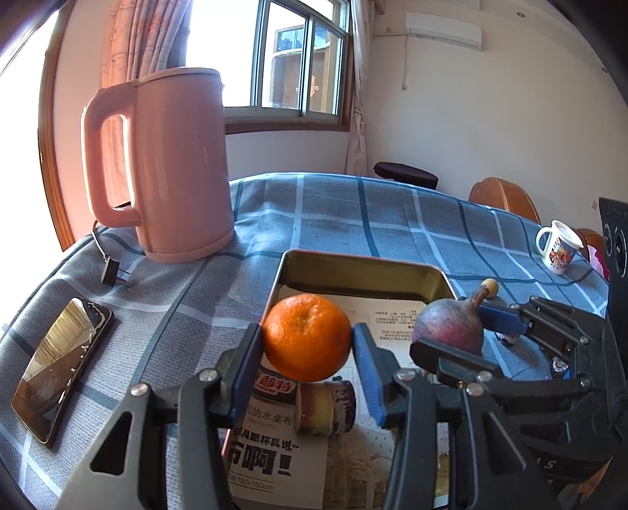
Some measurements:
depth of the surface at (x=322, y=129) Approximately 172.8 centimetres.
Please tell me the depth of the surface at (x=415, y=403) as seen from the camera. About 6.1 centimetres.
Does the surface at (x=339, y=107) sit beyond the 300 centimetres mark from the camera? no
Depth estimate for the surface at (x=382, y=407), please. Around 6.6 centimetres.
hey which is further back, the surface at (x=261, y=465) or the surface at (x=363, y=421) Looks like the surface at (x=363, y=421).
Judging from the image, how far is the surface at (x=382, y=407) from the surface at (x=322, y=129)? 204.5 centimetres
Under 5.2 centimetres from the camera, the surface at (x=442, y=350)? no
How far is it from the surface at (x=442, y=350) over to the surface at (x=363, y=421)? Looks like 7.3 centimetres.
